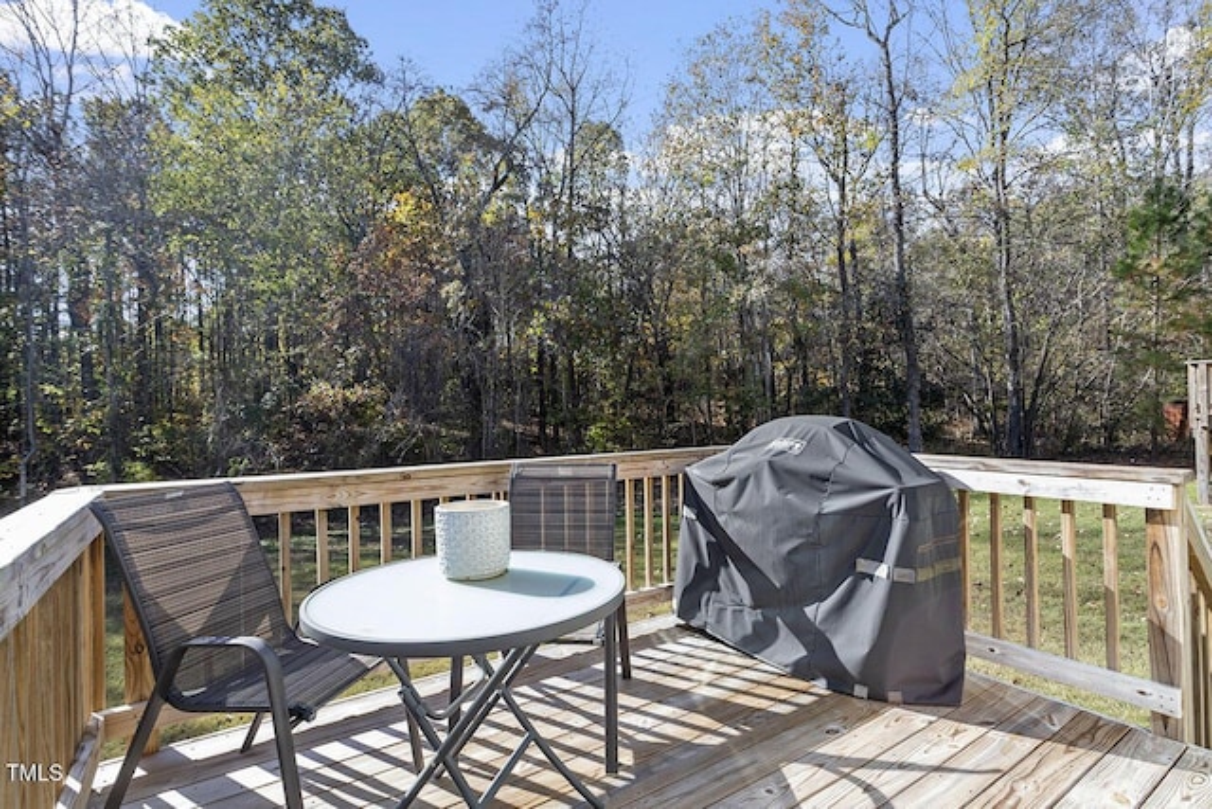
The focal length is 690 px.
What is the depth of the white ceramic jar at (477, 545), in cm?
186.3
